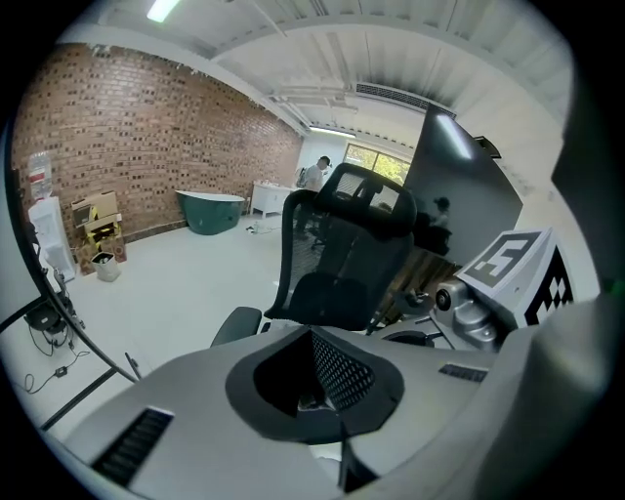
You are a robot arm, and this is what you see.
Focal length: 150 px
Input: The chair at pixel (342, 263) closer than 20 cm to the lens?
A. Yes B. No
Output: B.
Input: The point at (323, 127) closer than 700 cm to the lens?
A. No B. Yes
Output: B.
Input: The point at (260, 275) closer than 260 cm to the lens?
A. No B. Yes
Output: B.
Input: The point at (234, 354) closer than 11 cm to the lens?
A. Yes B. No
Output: A.
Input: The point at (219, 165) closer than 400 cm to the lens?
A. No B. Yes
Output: B.
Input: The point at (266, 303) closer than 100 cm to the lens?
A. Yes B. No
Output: B.
